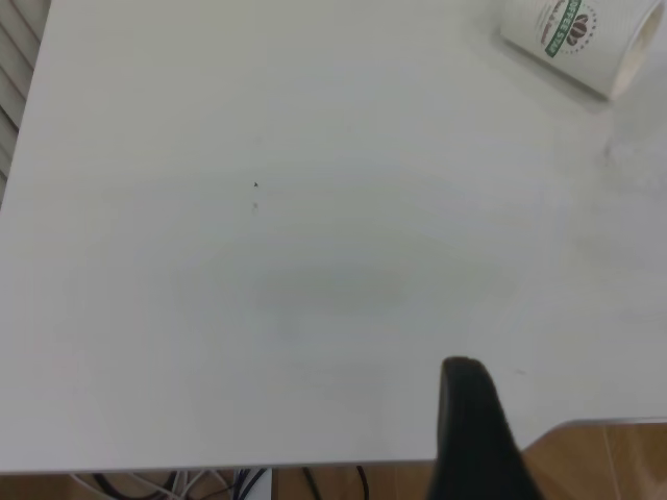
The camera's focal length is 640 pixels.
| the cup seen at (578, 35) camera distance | 53 cm |
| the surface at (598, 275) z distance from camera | 50 cm |
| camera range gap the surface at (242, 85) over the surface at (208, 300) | 10 cm |
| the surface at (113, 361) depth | 49 cm |
